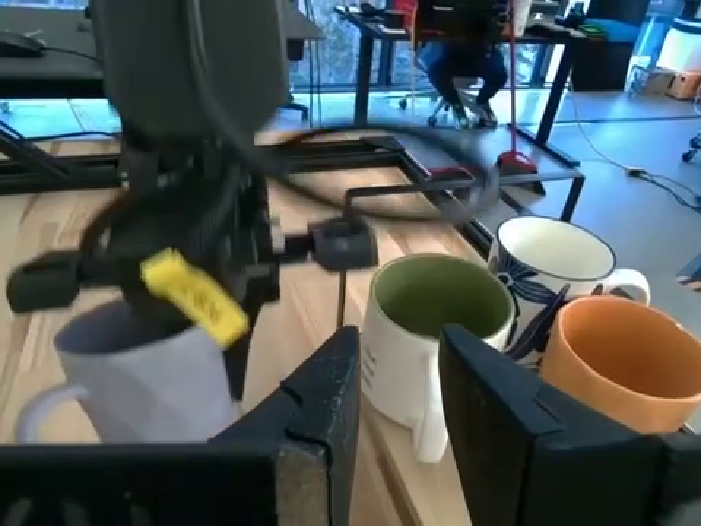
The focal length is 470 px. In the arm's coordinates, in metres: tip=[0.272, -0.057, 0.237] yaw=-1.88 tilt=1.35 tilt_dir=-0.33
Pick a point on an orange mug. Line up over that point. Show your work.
Orange mug: at (625, 360)
Where the gripper would land: below the picture
Offset right in the picture ≈ 0.181 m
Offset up in the picture ≈ 0.147 m
Picture right, in the arm's axes = (cos(yaw), sin(yaw)) = (cos(-1.88), sin(-1.88)) = (-0.304, -0.953)
Picture up, in the arm's axes = (-sin(yaw), cos(yaw)) = (0.953, -0.304)
Move = offset right × picture right + offset up × picture up = 0.181 × (-0.304, -0.953) + 0.147 × (0.953, -0.304) = (0.085, -0.217) m
Target = tip + move = (0.272, -0.057) + (0.085, -0.217) = (0.357, -0.274) m
Distance to move = √(0.085² + (-0.217)²) = 0.233 m
Lined up already (within 0.02 m)? 0.233 ≥ 0.02, so no
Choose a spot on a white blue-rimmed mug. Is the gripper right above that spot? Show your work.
White blue-rimmed mug: at (554, 262)
Where the gripper would land: below the picture
Offset right in the picture ≈ 0.136 m
Offset up in the picture ≈ 0.197 m
Picture right, in the arm's axes = (cos(yaw), sin(yaw)) = (cos(-1.88), sin(-1.88)) = (-0.304, -0.953)
Picture up, in the arm's axes = (-sin(yaw), cos(yaw)) = (0.953, -0.304)
Move = offset right × picture right + offset up × picture up = 0.136 × (-0.304, -0.953) + 0.197 × (0.953, -0.304) = (0.146, -0.189) m
Target = tip + move = (0.272, -0.057) + (0.146, -0.189) = (0.418, -0.246) m
Distance to move = √(0.146² + (-0.189)²) = 0.239 m
Lined up (within 0.02 m)? 0.239 ≥ 0.02, so no
